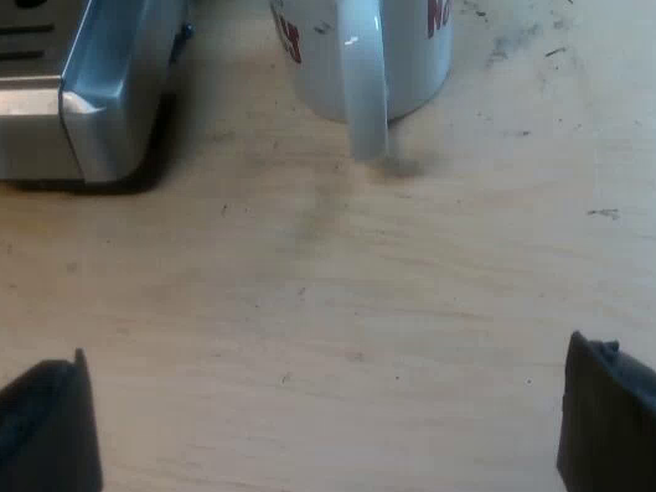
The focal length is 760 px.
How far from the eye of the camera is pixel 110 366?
31.3 centimetres

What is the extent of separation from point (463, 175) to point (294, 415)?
0.129 meters

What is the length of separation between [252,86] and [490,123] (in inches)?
4.72

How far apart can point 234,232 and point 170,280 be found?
35 mm

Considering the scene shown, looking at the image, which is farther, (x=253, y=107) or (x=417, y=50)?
(x=253, y=107)

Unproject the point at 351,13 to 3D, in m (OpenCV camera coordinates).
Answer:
(0.009, -0.086, 0.280)

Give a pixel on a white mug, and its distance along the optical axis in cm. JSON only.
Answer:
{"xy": [421, 58], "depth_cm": 33.4}

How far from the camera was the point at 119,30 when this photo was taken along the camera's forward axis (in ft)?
1.108

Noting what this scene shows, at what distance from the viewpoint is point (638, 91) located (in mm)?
346

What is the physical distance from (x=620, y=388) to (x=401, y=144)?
267 millimetres

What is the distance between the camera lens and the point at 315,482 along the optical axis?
10.85 inches

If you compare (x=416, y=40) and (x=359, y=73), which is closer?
(x=359, y=73)

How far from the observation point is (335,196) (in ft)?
1.116

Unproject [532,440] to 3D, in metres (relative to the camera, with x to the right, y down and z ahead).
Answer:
(0.073, 0.070, 0.272)

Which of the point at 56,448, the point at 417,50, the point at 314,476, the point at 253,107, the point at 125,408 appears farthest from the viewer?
the point at 253,107

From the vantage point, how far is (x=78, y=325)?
0.325m

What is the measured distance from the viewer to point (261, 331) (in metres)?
0.311

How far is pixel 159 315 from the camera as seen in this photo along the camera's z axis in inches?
12.67
